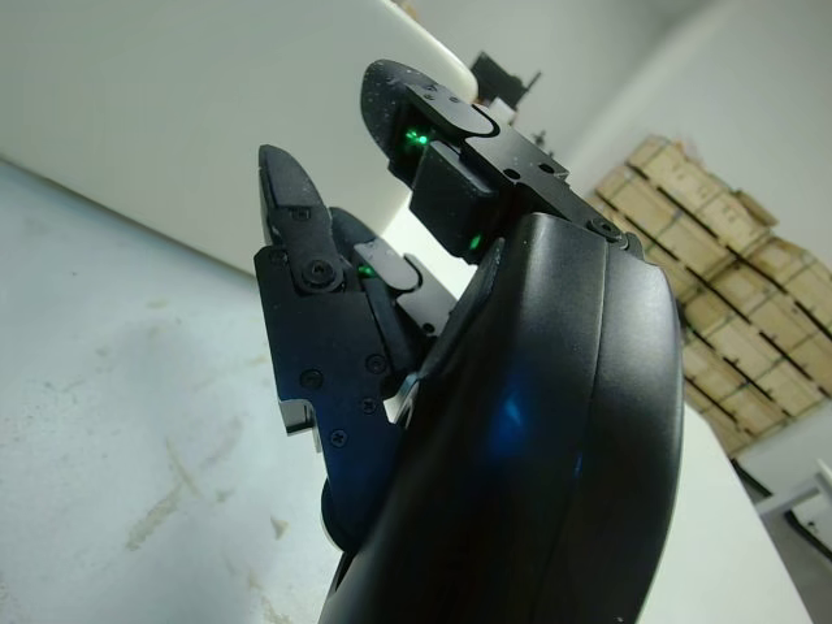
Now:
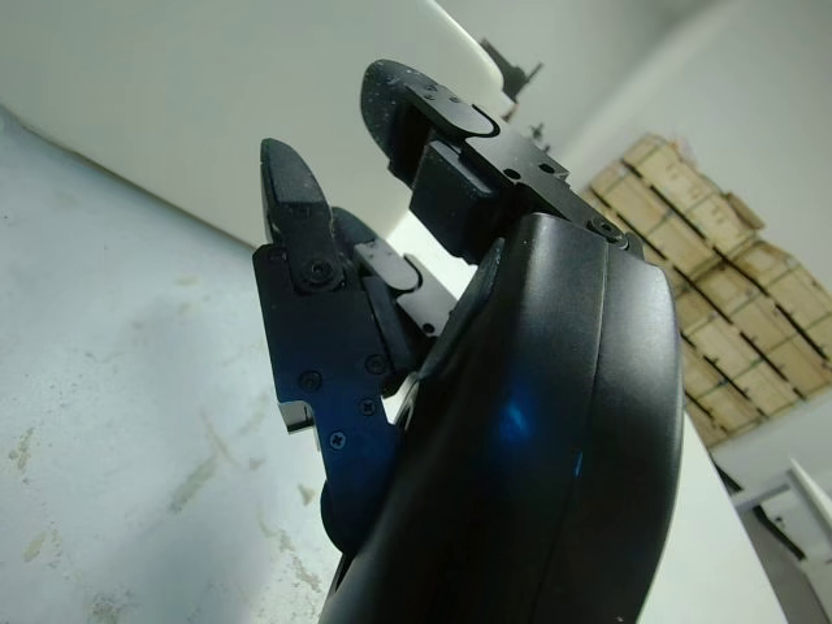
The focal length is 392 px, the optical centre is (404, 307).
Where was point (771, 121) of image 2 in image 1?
[777, 116]
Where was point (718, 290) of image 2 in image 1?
[734, 289]
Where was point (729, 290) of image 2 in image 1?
[746, 289]
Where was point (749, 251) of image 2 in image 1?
[763, 248]
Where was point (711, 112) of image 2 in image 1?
[715, 110]
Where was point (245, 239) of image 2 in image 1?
[221, 258]
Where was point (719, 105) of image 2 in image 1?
[723, 103]
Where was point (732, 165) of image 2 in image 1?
[740, 162]
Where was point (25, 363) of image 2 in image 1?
out of view
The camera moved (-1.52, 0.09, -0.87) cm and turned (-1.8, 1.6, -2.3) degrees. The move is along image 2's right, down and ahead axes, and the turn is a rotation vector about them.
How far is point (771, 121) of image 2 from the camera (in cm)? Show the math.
Match in image 1: (777, 116)
Lens distortion: too large to triangulate
Depth ≈ 246.9 cm
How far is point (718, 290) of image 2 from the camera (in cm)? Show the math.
Match in image 1: (734, 289)
Lens distortion: small
Corrected for the turn = (734, 289) rotated by (1.8, -1.6, 2.3) degrees = (717, 290)
Disparity in x = 717 - 718 = -1 px, too small to triangulate
Depth ≈ 251.7 cm
